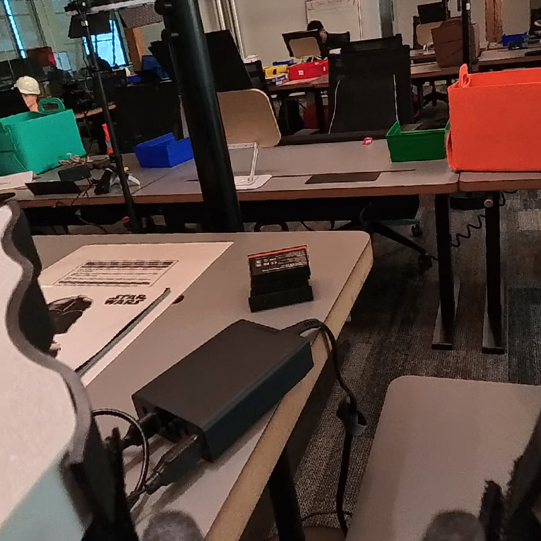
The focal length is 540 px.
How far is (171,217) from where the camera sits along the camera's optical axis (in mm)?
2198

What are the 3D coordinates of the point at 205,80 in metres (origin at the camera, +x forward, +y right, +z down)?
(0.726, -0.081, -0.259)

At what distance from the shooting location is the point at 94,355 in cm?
45.5

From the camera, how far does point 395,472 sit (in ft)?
1.791

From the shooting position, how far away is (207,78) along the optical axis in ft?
2.398

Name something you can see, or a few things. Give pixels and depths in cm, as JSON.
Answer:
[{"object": "black power brick", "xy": [225, 386], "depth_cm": 34.6}]

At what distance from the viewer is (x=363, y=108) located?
2.678 metres

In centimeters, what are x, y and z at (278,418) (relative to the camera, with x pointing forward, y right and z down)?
(36.0, 0.9, 9.5)

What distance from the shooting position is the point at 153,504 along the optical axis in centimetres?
30.8

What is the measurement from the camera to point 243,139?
198.9 cm

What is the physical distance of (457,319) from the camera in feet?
7.066
